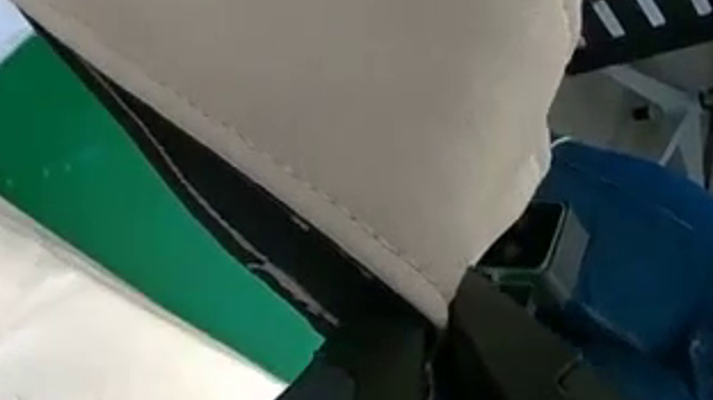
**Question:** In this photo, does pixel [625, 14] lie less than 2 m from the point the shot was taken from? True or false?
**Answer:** True

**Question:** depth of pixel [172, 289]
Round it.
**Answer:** Around 0.28 m.

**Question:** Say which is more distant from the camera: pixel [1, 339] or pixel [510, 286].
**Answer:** I think pixel [510, 286].

